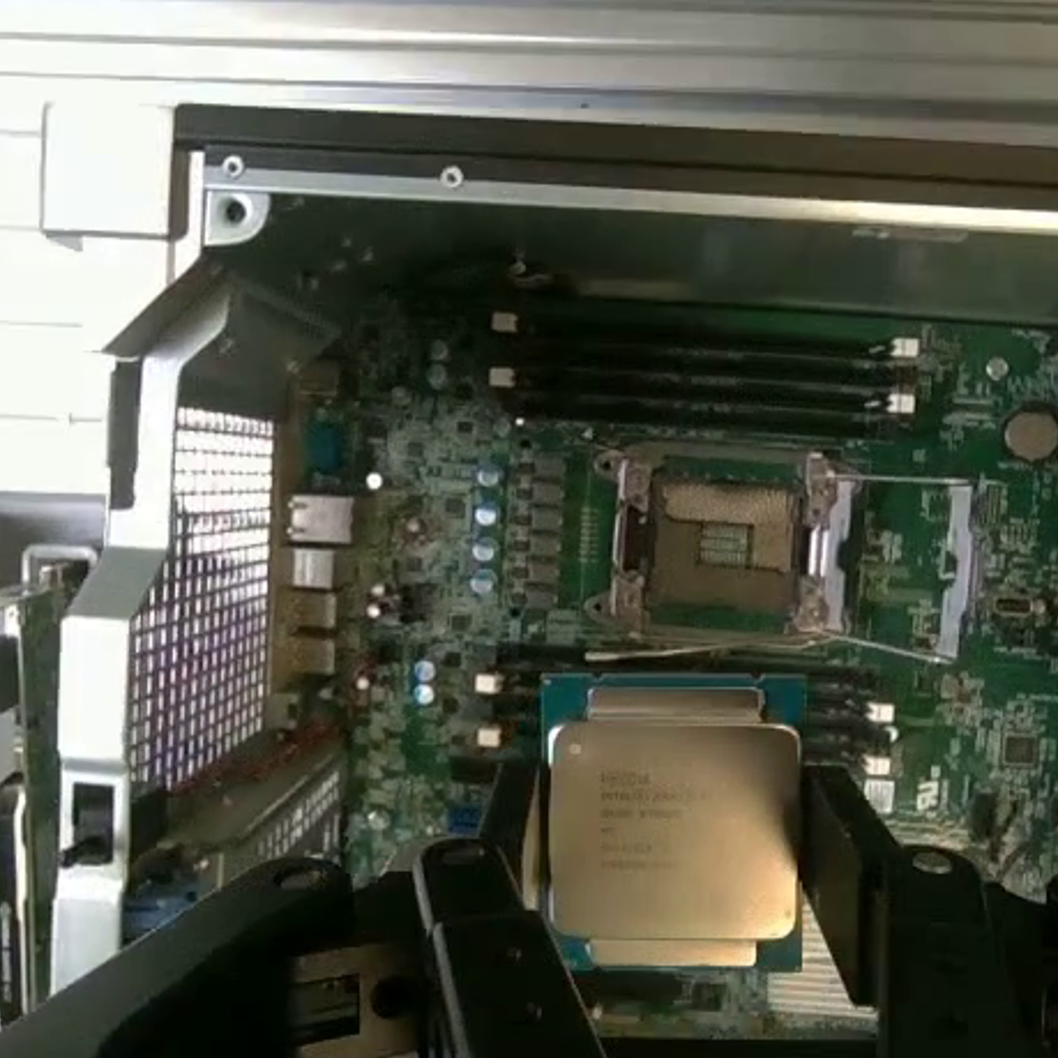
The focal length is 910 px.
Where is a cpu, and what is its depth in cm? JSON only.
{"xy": [674, 830], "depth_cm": 13.5}
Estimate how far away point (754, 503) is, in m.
0.352
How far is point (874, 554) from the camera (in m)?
0.354
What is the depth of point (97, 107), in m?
0.205
